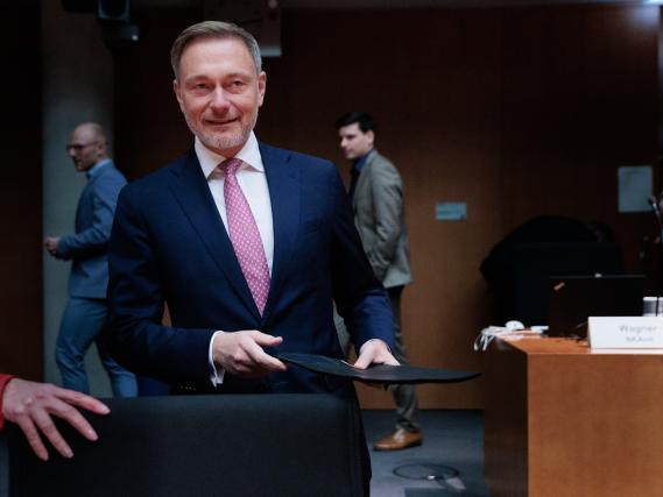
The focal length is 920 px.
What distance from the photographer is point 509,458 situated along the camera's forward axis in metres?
3.27

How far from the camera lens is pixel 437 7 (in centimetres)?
624

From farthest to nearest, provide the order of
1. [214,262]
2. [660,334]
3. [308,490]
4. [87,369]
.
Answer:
1. [87,369]
2. [660,334]
3. [214,262]
4. [308,490]

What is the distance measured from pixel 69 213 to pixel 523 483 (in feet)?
11.7

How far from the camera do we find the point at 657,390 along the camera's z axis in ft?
9.39

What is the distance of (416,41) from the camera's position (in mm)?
6264

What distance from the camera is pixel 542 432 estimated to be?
293cm

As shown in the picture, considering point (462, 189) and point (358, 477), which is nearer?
point (358, 477)

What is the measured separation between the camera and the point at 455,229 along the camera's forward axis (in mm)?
6268

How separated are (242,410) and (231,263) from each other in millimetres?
465

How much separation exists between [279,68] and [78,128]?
2021mm

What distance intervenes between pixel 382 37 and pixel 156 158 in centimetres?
174

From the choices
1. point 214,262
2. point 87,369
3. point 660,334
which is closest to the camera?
point 214,262

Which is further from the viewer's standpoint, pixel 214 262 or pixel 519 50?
pixel 519 50

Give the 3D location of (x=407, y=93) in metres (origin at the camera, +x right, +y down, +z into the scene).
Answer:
(0.51, -1.05, 6.28)

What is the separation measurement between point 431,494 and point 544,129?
308 centimetres

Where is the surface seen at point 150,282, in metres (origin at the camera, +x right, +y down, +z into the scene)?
(-0.30, 0.06, 1.54)

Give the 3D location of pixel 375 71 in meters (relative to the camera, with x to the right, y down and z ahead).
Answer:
(0.30, -1.20, 6.28)

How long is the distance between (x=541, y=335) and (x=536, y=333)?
0.24ft

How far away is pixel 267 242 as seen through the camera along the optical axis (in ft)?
5.11

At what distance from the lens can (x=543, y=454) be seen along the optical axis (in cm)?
293

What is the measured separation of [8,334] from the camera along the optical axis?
6279 millimetres

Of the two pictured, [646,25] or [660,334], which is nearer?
[660,334]
